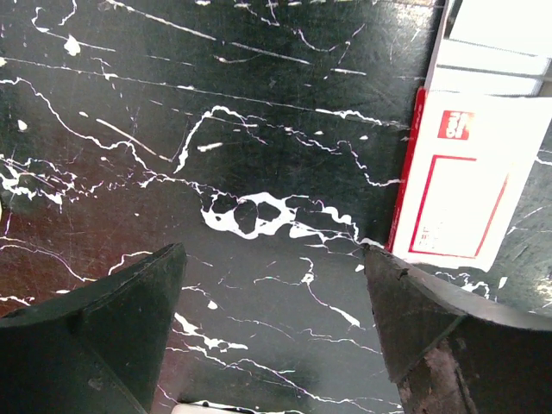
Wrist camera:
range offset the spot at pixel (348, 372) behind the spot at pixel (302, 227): 4 cm
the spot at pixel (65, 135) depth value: 15 cm
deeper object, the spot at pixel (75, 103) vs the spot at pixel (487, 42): The spot at pixel (75, 103)
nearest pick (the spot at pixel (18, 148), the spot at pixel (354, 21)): The spot at pixel (354, 21)
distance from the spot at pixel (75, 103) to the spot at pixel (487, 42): 16 cm
